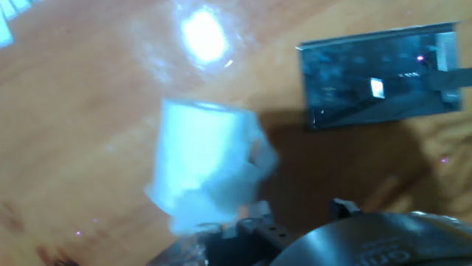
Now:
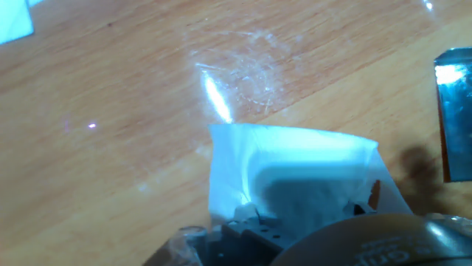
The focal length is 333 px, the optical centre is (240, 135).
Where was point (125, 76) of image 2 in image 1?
[86, 71]
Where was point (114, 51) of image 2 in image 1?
[77, 53]
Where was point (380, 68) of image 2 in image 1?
[265, 57]
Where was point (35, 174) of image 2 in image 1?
[33, 143]
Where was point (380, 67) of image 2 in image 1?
[265, 56]
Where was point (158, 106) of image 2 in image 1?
[113, 91]
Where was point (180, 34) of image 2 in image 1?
[123, 38]
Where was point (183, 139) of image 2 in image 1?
[133, 113]
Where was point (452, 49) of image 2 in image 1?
[313, 41]
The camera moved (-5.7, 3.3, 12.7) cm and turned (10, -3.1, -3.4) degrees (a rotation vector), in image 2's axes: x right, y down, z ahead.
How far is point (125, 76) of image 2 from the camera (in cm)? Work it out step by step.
Same point in image 1: (86, 71)
Lens distortion: small
Without the rotation = (86, 71) rotated by (-10, 3.1, 3.4) degrees = (112, 123)
Parallax in y = 123 - 76 = 47 px
Pixels from centre = 123 - 135 = -12 px
Depth = (focal length * move down - pixels from centre * move ahead) / parallax = (333 * 3.3 - (-12) * 12.7) / 47 = (1098.9 - (-152.4)) / 47 = 1251.3 / 47 = 26.6 cm
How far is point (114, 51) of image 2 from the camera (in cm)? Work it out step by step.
Same point in image 1: (77, 53)
Lens distortion: small
Without the rotation = (77, 53) rotated by (-10, 3.1, 3.4) degrees = (106, 105)
Parallax in y = 105 - 51 = 54 px
Pixels from centre = 105 - 135 = -30 px
Depth = (focal length * move down - pixels from centre * move ahead) / parallax = (333 * 3.3 - (-30) * 12.7) / 54 = (1098.9 - (-381)) / 54 = 1479.9 / 54 = 27.4 cm
